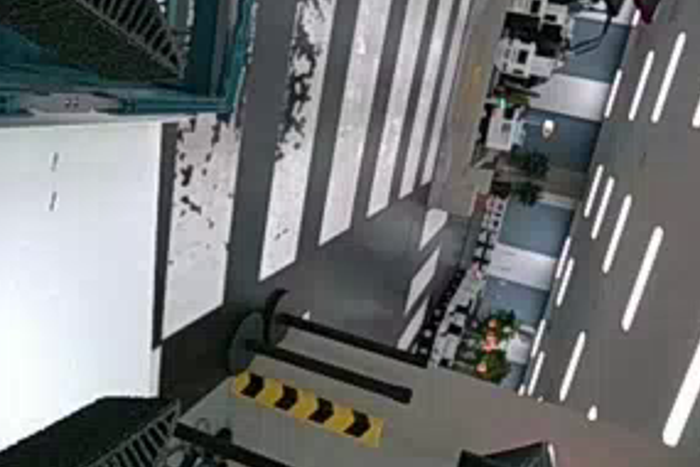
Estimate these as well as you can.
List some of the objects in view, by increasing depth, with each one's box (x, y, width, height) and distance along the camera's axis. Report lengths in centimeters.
1. black stanchion post: [246, 339, 167, 64], 243.2 cm
2. black stanchion post: [265, 290, 162, 79], 297.7 cm
3. black office chair: [535, 25, 35, 34], 894.0 cm
4. green potted plant: [476, 349, 35, 34], 1099.6 cm
5. green potted plant: [511, 147, 39, 32], 1400.0 cm
6. green potted plant: [511, 182, 32, 24], 1416.8 cm

